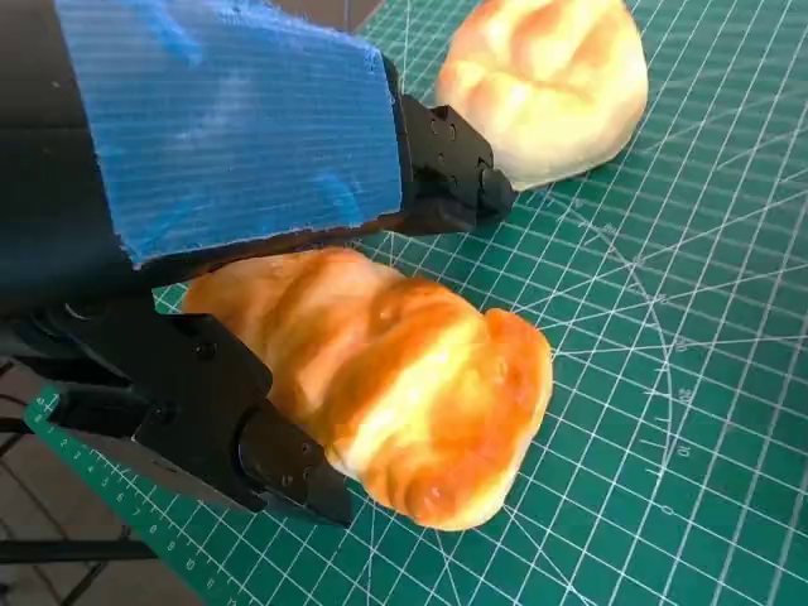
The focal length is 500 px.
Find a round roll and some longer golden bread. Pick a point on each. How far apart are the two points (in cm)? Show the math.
Round roll: pixel (543, 89), depth ≈ 15.8 cm
Longer golden bread: pixel (380, 404), depth ≈ 11.9 cm
Offset across the image ≈ 10.6 cm
Depth offset = 15.8 - 11.9 = 3.9 cm
Distance = √(offset across the image² + depth offset²) = √(10.6² + 3.9²) = 11.3 cm
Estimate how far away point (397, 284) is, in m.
0.139
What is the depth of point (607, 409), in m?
0.141
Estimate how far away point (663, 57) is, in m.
0.205
